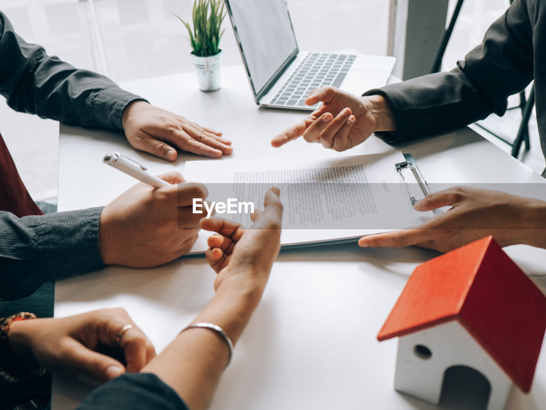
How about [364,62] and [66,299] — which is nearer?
[66,299]

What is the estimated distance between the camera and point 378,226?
63cm

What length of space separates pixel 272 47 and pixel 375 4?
10.7ft

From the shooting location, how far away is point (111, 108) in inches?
37.0

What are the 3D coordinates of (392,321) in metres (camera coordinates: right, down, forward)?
(0.12, 0.11, 0.42)

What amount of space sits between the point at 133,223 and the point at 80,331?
0.18 m

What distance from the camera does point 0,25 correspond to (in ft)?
3.38

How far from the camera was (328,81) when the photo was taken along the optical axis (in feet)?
3.76

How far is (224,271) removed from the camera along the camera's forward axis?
546mm

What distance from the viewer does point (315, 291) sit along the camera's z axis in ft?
1.84

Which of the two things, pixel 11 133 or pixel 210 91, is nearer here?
pixel 210 91

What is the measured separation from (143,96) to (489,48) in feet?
2.78

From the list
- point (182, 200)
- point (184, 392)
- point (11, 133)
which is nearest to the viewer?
point (184, 392)

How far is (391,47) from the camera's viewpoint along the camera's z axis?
2182mm

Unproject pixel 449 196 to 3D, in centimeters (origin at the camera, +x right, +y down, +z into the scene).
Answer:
(26, -1, 63)

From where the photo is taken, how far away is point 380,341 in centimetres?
45

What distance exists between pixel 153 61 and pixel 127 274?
10.5ft

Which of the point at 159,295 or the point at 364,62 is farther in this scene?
the point at 364,62

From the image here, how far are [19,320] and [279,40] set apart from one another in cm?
93

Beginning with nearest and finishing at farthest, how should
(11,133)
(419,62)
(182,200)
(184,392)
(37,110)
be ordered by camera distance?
(184,392), (182,200), (37,110), (419,62), (11,133)

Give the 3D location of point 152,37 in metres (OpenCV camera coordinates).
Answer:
(-1.09, -1.51, 3.86)

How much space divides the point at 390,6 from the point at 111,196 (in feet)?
6.13

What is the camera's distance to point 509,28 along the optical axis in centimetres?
90
